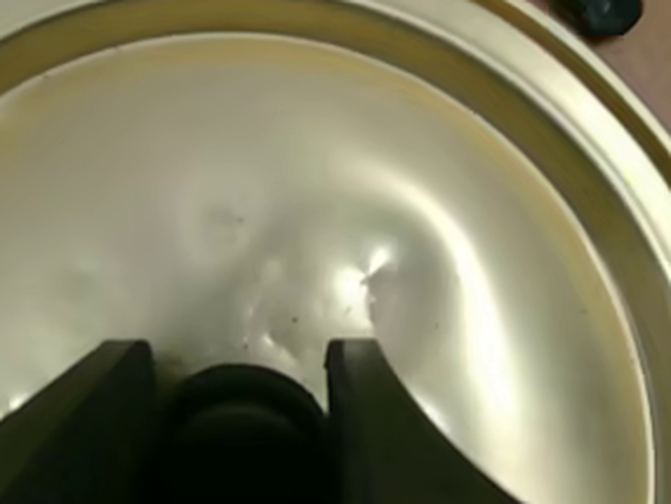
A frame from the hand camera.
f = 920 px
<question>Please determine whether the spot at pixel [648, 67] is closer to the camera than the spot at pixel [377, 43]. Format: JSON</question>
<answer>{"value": false}</answer>
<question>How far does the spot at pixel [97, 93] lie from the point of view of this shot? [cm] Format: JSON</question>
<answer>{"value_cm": 14.9}</answer>
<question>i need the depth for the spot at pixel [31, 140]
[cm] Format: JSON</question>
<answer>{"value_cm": 14.8}</answer>
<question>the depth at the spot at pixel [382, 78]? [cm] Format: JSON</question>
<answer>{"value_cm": 15.3}</answer>
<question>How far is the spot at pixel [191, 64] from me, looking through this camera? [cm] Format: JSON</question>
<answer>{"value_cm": 15.1}</answer>
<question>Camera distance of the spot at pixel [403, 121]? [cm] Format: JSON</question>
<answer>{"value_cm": 15.3}</answer>
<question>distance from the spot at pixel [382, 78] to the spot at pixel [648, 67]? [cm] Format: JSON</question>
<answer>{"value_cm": 19.3}</answer>
